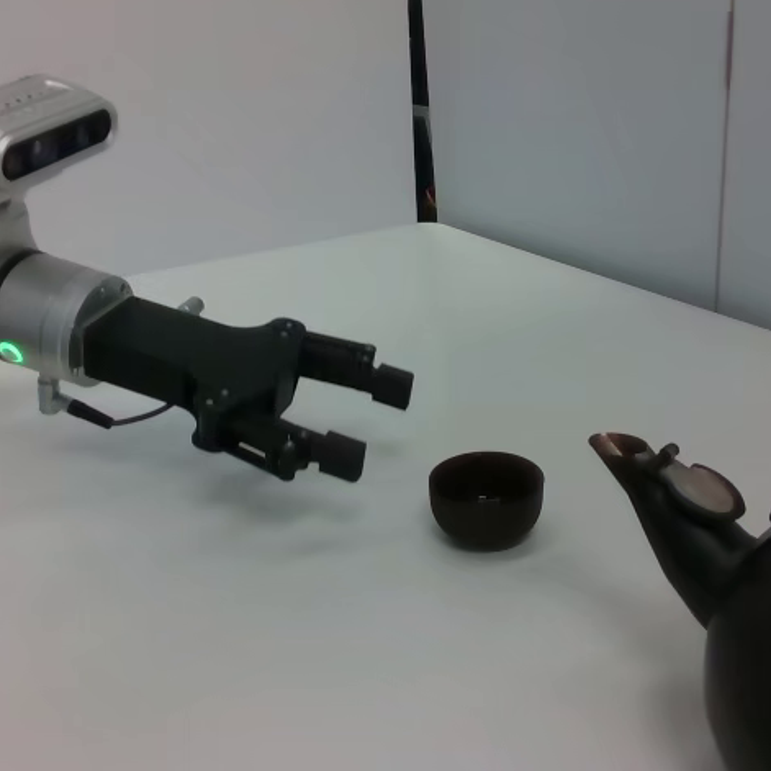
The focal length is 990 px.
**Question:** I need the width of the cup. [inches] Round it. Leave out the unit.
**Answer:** 2

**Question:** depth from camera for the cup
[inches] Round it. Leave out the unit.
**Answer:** 18

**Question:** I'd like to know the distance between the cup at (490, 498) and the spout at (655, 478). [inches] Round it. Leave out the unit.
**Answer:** 6

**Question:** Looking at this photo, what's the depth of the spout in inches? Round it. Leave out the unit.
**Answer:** 12

